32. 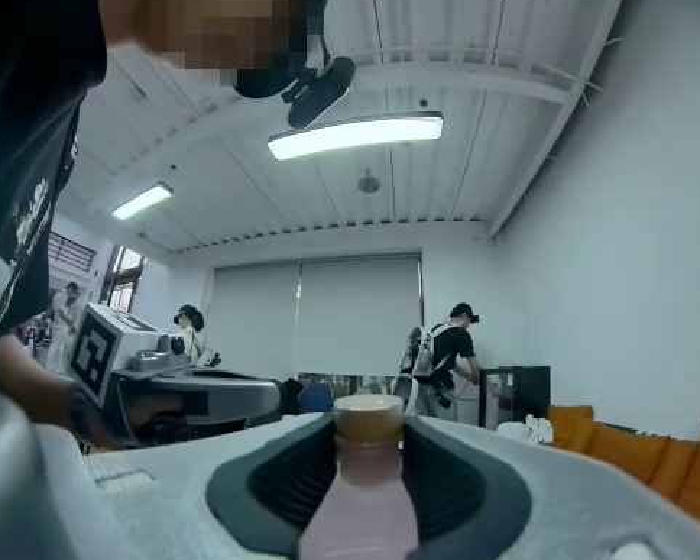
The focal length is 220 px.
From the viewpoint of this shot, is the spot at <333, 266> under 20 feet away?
yep
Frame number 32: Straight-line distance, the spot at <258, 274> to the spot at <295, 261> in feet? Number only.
2.4
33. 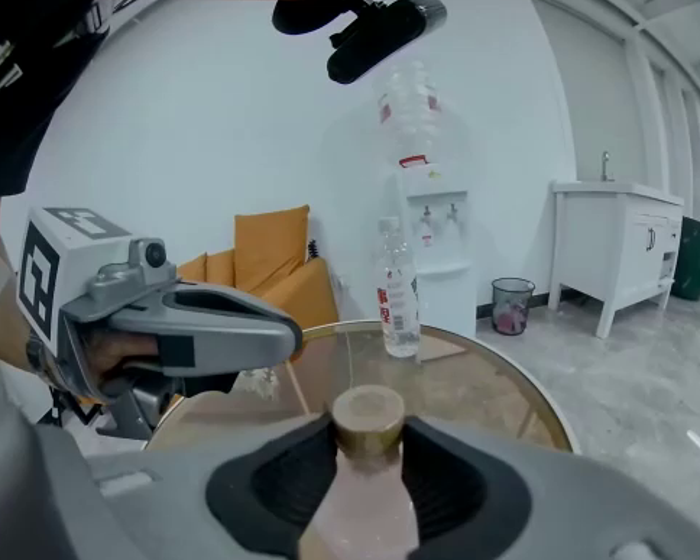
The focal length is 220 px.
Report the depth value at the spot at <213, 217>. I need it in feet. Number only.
3.9
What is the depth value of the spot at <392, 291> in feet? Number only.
1.1
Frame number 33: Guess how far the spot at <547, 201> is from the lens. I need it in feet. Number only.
3.5
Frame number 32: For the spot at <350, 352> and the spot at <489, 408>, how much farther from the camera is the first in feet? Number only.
5.0
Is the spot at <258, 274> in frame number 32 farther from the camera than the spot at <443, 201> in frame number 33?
yep
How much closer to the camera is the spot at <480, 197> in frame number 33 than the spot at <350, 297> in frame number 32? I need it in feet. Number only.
6.8
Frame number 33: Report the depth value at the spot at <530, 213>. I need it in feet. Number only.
3.6
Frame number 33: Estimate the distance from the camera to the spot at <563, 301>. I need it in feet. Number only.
4.0
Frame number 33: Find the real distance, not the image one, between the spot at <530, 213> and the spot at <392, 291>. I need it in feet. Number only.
4.5
